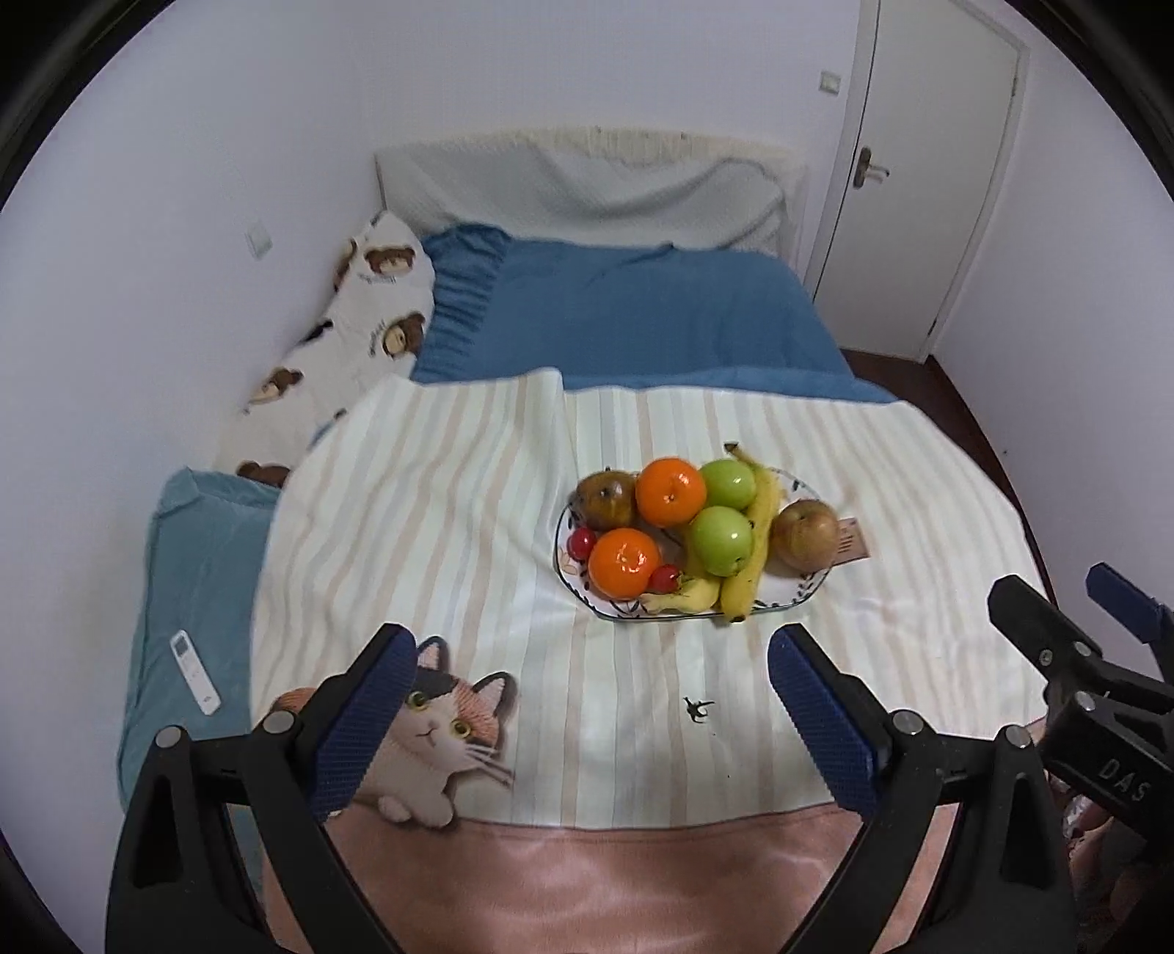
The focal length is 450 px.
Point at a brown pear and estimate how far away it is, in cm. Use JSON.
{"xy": [604, 497], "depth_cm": 40.6}
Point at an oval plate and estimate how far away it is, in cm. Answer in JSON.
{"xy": [803, 591], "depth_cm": 38.3}
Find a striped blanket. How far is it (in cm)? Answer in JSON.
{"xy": [439, 529], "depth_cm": 41.8}
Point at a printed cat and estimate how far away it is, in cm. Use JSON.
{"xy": [434, 742], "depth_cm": 29.4}
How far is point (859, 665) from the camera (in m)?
0.33
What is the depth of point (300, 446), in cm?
81.0
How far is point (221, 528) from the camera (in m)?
0.63
